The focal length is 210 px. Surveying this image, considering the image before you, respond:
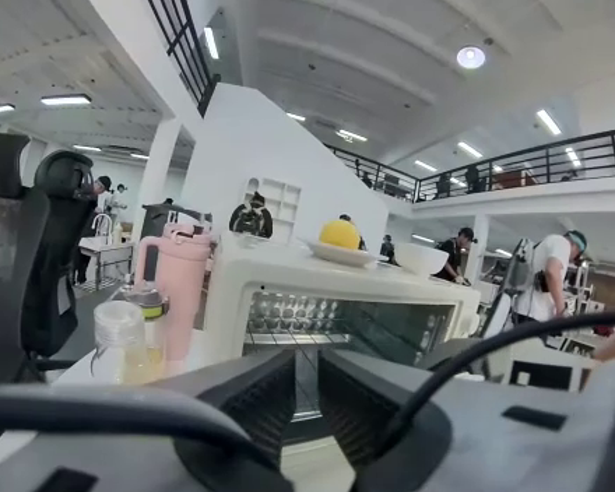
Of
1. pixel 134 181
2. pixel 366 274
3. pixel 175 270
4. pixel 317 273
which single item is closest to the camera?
pixel 317 273

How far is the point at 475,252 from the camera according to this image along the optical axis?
134.97 inches

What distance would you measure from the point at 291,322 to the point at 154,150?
3.305 meters

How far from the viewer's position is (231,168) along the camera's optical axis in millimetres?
3376

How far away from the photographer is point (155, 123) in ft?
9.182

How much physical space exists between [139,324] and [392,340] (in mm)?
417

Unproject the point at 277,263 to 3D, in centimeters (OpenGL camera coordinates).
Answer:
(-2.2, -1.3, -15.5)

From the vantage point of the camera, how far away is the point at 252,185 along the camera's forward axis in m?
3.464

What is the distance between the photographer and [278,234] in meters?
3.600

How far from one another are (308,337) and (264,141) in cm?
375.4

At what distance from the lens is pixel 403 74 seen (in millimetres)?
3835

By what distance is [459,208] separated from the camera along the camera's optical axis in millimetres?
3928

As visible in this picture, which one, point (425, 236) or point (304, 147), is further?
point (425, 236)

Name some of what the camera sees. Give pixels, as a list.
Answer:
- oven [338, 304]

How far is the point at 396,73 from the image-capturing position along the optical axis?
3870mm

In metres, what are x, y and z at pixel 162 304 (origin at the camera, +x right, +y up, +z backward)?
(-0.206, -0.084, -0.260)

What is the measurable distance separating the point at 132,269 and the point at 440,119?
689.8 centimetres

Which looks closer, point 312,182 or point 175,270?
point 175,270
